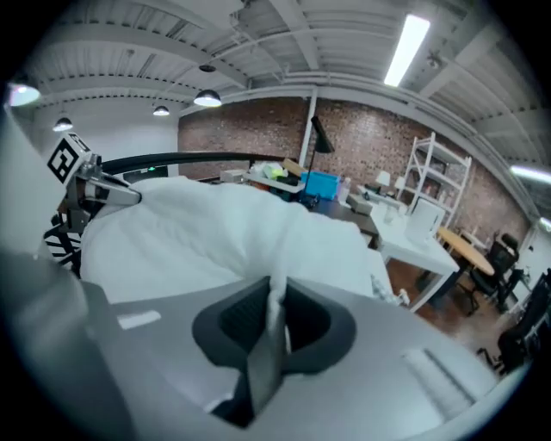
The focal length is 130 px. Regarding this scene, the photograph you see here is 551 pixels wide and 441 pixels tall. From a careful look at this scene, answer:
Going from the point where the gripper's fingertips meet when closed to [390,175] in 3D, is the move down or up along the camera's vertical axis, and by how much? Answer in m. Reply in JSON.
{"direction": "up", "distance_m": 0.830}

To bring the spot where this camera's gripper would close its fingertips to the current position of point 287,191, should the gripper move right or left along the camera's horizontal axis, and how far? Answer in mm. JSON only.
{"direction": "right", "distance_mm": 70}

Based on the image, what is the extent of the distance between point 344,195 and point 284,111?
2.788 m

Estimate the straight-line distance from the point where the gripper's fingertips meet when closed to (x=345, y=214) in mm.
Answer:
771

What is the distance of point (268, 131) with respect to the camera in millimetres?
2891

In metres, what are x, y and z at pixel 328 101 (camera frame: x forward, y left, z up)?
(2.090, -1.063, 2.361)

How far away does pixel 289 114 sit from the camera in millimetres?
2534

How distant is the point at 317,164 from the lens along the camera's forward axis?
8.709 ft

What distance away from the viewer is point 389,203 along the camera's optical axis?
62.93 inches

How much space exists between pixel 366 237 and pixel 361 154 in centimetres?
237.9

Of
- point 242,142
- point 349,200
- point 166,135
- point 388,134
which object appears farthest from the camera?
point 166,135

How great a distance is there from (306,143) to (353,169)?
109.7 cm

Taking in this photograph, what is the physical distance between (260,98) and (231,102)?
107.5 cm

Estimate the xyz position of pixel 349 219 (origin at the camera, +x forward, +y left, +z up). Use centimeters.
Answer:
(69.2, -41.2, -2.7)

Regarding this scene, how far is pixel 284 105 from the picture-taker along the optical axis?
2.504m

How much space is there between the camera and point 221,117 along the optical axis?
3.345 m

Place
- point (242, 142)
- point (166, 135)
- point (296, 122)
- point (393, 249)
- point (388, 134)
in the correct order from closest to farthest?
1. point (393, 249)
2. point (388, 134)
3. point (296, 122)
4. point (242, 142)
5. point (166, 135)

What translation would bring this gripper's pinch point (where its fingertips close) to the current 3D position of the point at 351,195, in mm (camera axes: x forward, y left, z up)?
(849, -604, 209)

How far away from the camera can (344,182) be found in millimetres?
928

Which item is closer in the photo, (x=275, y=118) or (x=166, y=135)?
(x=275, y=118)

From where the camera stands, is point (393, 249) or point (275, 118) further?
point (275, 118)

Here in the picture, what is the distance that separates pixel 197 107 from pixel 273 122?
11.127 feet

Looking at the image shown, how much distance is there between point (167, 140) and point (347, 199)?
6851 mm

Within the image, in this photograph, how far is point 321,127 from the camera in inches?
24.53

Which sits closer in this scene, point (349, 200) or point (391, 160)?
point (349, 200)

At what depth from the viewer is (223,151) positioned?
370.5 cm

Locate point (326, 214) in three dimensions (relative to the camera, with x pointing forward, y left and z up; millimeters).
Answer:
(710, -280, 3)
